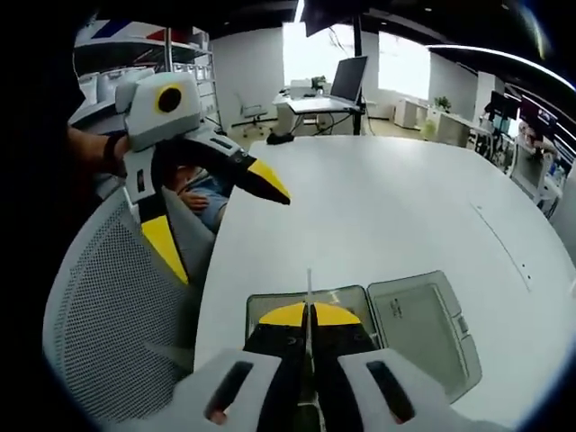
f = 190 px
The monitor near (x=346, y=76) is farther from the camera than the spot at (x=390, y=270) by 0.44 m.
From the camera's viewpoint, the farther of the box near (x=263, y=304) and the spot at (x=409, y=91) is the spot at (x=409, y=91).
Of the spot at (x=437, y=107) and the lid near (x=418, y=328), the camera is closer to the lid near (x=418, y=328).
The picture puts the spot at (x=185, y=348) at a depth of 0.17 m.
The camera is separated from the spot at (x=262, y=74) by 3.19 m.
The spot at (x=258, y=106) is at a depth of 3.36 m.
